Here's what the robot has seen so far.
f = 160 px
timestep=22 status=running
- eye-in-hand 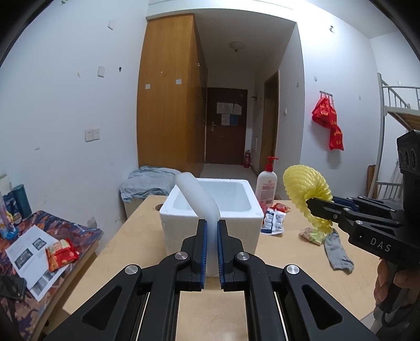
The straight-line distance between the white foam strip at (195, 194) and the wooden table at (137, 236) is 37.1 cm.
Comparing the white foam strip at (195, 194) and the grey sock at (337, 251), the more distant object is the grey sock.
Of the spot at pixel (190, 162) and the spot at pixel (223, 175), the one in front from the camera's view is the spot at pixel (190, 162).
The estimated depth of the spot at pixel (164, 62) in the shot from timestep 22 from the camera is 138.1 cm.
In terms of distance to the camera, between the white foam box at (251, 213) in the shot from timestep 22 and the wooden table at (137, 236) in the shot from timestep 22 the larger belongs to the wooden table.
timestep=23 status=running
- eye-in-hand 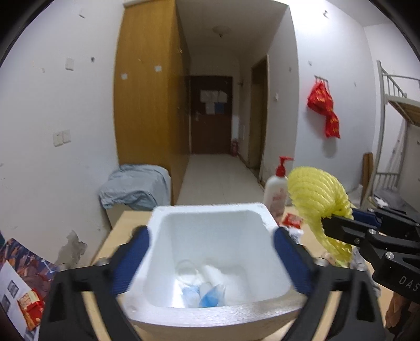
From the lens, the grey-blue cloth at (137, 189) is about 119.1 cm away.
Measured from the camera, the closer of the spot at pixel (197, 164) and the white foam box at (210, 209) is the white foam box at (210, 209).
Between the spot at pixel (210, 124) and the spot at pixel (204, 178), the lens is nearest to the spot at pixel (204, 178).
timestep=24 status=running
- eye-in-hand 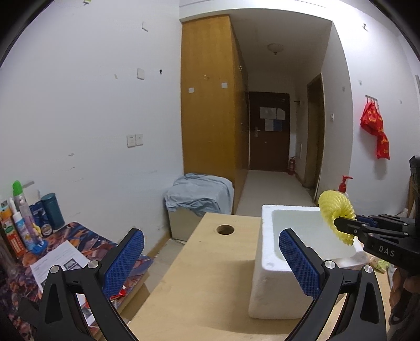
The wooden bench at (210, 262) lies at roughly 38.1 cm from the camera.
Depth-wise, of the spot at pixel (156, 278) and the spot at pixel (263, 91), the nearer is the spot at pixel (156, 278).
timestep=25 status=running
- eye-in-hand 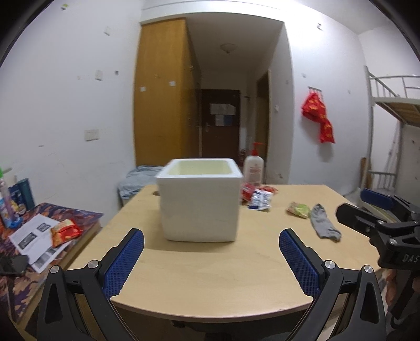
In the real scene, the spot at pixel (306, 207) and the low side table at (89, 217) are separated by 72.5 cm, point to point.
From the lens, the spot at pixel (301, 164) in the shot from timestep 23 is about 154.7 cm away.
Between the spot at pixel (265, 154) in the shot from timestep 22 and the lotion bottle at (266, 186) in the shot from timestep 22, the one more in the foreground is the lotion bottle at (266, 186) in the shot from timestep 22.
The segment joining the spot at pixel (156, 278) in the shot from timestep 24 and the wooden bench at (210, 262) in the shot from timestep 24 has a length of 98.7 cm.
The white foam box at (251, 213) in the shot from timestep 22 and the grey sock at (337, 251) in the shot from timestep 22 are 34.2 cm apart.
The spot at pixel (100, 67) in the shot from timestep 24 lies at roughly 60.0 cm from the camera.
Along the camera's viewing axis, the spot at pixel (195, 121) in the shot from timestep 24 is 165.0 cm out.
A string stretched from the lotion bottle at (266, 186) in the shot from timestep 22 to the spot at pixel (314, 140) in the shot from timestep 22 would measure 142.9 cm.
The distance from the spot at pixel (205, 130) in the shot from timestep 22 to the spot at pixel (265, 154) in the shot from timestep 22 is 179.0 cm.
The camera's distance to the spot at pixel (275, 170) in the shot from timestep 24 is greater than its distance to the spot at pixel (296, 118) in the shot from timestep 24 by 62.5 cm.
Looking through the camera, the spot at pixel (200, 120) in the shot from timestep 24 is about 162.8 cm away.
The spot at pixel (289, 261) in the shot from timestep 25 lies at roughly 8.7 cm from the camera.
